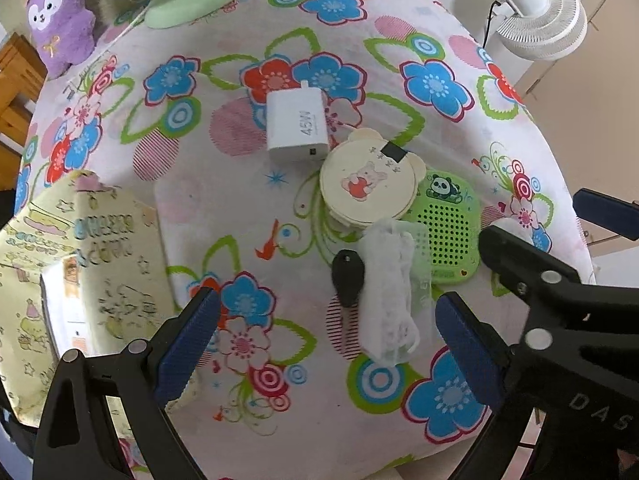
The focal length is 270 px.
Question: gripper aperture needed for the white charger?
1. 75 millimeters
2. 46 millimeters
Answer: 2.

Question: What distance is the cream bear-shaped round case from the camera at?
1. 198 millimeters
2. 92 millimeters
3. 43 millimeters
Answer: 1.

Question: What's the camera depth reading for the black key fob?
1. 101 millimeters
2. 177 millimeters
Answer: 2.

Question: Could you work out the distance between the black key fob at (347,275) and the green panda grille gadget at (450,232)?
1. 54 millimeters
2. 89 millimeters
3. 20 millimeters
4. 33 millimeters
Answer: 2.

